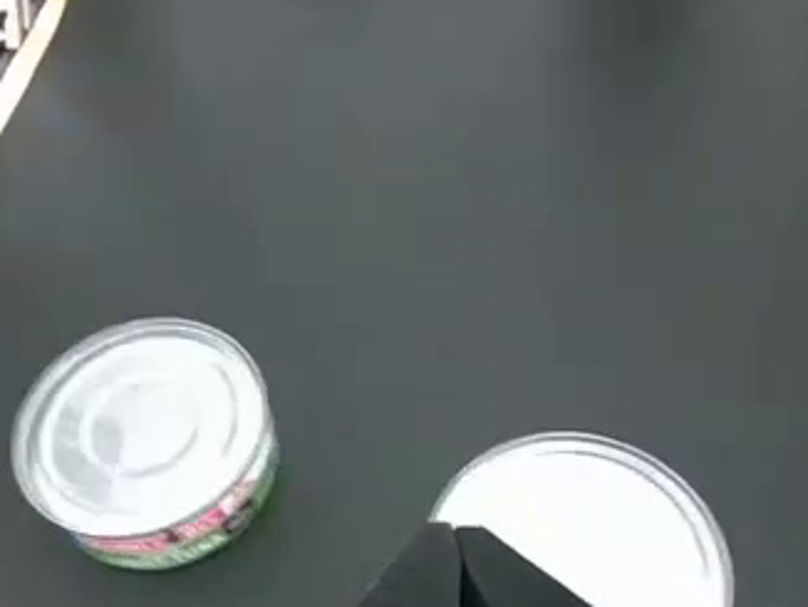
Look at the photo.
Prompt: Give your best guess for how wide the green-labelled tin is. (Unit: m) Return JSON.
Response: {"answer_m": 0.091}

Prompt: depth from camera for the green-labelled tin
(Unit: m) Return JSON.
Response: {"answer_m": 0.266}

